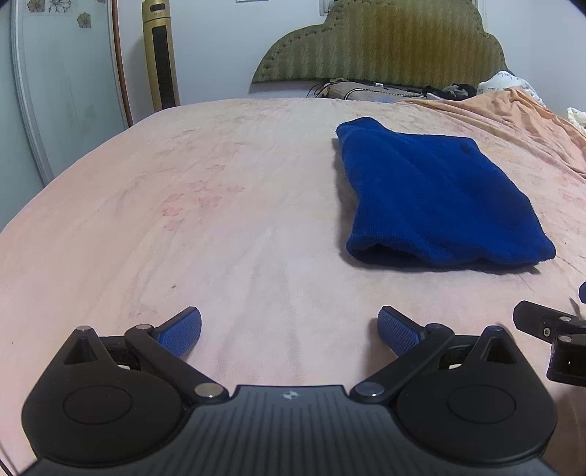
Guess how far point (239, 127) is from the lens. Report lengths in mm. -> 472 millimeters from the camera.
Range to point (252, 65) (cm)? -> Estimated at 125.8 centimeters.
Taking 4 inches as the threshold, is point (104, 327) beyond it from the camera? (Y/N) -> Y
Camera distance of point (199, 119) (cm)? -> About 55.5 centimeters.
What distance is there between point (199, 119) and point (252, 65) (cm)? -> Somewhere around 98.0 centimeters.
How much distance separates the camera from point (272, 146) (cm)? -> The depth is 38.7 centimeters.
